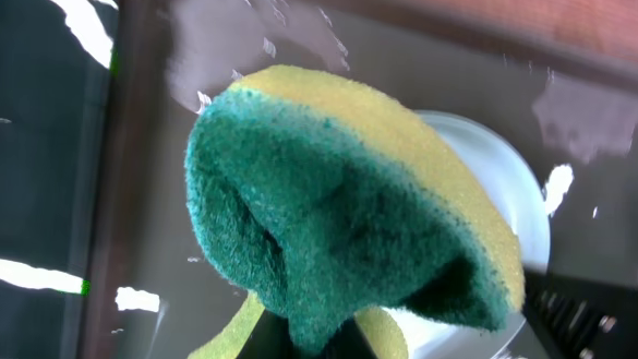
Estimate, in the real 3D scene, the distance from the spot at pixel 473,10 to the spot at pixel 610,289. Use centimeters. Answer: Roughly 16.9 cm in a straight line.
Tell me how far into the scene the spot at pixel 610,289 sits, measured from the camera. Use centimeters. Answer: 18.6 cm.
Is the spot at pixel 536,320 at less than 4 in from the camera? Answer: no
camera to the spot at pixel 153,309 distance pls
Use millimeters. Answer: 215 mm from the camera.
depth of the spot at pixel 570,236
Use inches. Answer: It's about 9.7 in away.
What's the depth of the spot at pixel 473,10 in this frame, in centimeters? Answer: Estimated at 20.7 cm.
